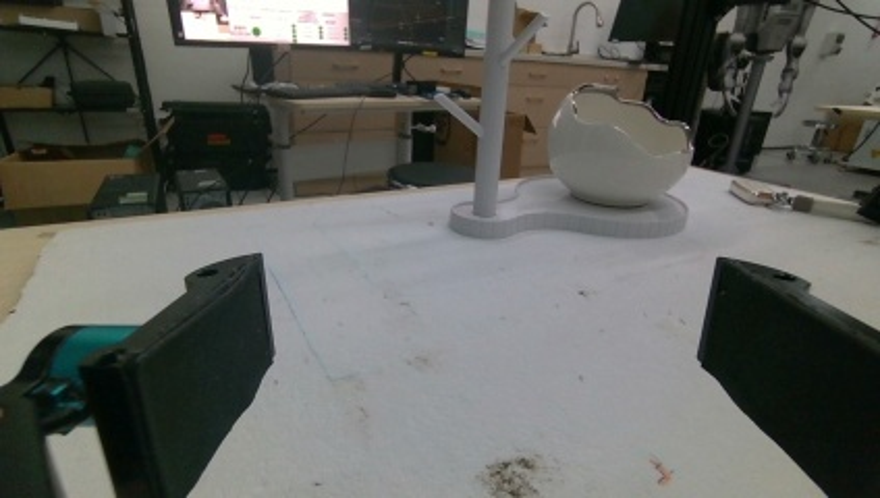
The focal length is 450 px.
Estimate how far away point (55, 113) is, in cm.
236.0
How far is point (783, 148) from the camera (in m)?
4.122
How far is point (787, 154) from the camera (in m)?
4.113
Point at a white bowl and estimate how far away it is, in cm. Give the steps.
Position in the image: (621, 150)
Edges: (552, 121), (673, 182)
Size in pixels = sqrt((673 - 552)^2 + (182 - 121)^2) = 136 px
Real size ≈ 12.2 cm
Depth = focal length * real size / size in pixels = 450 * 12.2 / 136 = 40.4 cm
